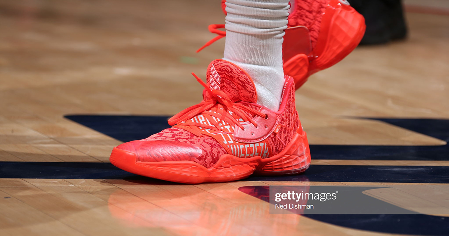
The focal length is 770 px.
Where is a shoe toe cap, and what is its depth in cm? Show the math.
Pixel: (161, 150)
Endpoints: (116, 147), (201, 153)
Apparent span = sqrt((201 - 116)^2 + (153 - 147)^2) = 85 px
Actual span ≈ 12.9 cm
Distance = focal length * actual span / apparent span = 770 * 12.9 / 85 = 116.9 cm
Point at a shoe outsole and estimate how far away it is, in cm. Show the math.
Pixel: (222, 166)
Endpoints: (113, 164), (309, 159)
Apparent span = sqrt((309 - 113)^2 + (164 - 159)^2) = 196 px
Actual span ≈ 30.8 cm
Distance = focal length * actual span / apparent span = 770 * 30.8 / 196 = 121.0 cm
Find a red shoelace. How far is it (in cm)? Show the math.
Pixel: (213, 110)
Endpoints: (168, 119), (265, 114)
Apparent span = sqrt((265 - 168)^2 + (119 - 114)^2) = 97 px
Actual span ≈ 15.7 cm
Distance = focal length * actual span / apparent span = 770 * 15.7 / 97 = 124.6 cm
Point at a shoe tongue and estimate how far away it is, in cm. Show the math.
Pixel: (230, 81)
Endpoints: (207, 69), (256, 96)
Apparent span = sqrt((256 - 207)^2 + (96 - 69)^2) = 56 px
Actual span ≈ 9.2 cm
Distance = focal length * actual span / apparent span = 770 * 9.2 / 56 = 126.5 cm
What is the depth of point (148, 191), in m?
1.16
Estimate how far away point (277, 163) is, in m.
1.26
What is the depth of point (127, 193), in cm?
115.5
